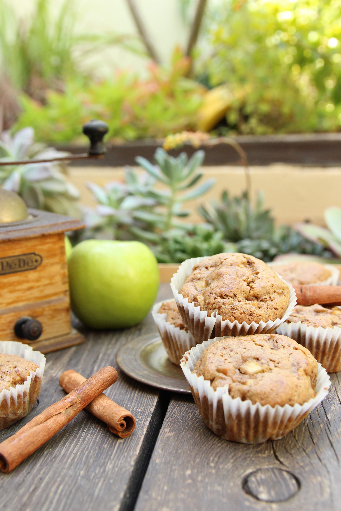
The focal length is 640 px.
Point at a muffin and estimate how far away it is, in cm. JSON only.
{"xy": [253, 386], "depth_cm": 31.2}
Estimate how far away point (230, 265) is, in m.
0.38
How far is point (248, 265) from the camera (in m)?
0.38
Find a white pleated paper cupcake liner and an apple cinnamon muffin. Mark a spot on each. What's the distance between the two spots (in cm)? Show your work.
White pleated paper cupcake liner: at (246, 412), depth ≈ 30.9 cm
Apple cinnamon muffin: at (261, 369), depth ≈ 32.2 cm
Gap in the image plane ≈ 2.1 cm
Depth gap = 32.2 - 30.9 = 1.3 cm
Distance = √(gap in the image plane² + depth gap²) = √(2.1² + 1.3²) = 2.5 cm
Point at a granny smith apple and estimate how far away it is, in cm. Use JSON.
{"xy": [112, 282], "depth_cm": 47.7}
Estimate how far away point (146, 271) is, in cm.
49.3
